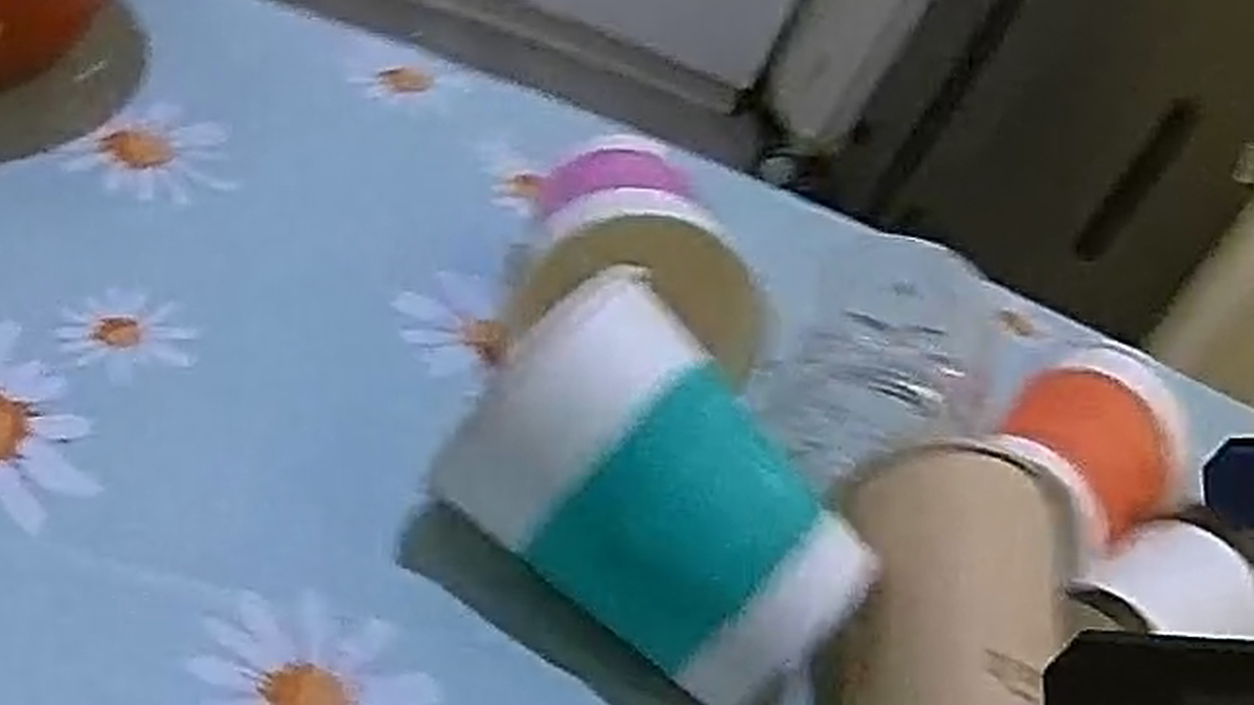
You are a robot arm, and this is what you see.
Tell me how far into the scene the tan cup @ (970, 532) sits, measured from the camera. In cm, please. Reply in plain English.
Roughly 28.7 centimetres.
From the teal-banded cup @ (614, 462), how far is the tan cup @ (970, 532) (cm)? Reply in plain English.
My estimate is 9.9 centimetres.
What's the minimum gripper opening that fits around the teal-banded cup @ (614, 462) (cm)? Reply in plain English.
About 6.0 centimetres across.
